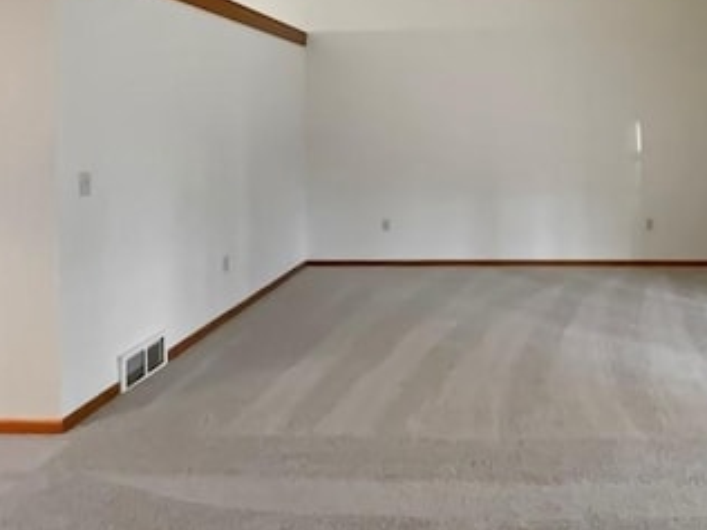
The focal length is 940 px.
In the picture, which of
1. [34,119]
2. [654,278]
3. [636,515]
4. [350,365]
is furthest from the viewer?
[654,278]

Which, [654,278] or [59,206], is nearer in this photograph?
[59,206]

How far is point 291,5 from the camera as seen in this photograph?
8.97 meters

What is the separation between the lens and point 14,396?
425 cm

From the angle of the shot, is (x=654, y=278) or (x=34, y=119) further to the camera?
(x=654, y=278)

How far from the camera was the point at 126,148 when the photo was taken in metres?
4.82

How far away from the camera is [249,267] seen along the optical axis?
23.5 ft

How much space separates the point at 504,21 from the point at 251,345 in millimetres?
4410

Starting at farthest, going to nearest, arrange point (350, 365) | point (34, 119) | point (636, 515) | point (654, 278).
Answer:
point (654, 278) → point (350, 365) → point (34, 119) → point (636, 515)

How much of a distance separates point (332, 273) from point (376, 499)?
537cm

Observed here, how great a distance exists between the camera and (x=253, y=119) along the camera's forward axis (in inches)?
284

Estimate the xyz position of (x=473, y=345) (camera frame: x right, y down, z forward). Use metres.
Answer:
(0.71, 0.48, 5.54)

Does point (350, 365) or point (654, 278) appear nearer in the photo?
point (350, 365)

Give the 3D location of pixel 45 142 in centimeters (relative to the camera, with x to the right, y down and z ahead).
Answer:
(-125, -51, 413)

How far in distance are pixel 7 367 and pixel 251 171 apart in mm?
3224

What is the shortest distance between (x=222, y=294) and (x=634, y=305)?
9.49 feet

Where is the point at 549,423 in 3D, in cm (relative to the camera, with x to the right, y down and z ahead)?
(85, 69, 400)

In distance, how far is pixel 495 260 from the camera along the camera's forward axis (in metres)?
8.84

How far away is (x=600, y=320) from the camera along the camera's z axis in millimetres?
6118

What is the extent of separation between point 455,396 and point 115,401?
5.24 ft

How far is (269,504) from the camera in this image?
3.30 meters

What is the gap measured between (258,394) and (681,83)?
18.2 ft

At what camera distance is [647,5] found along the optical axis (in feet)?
27.2
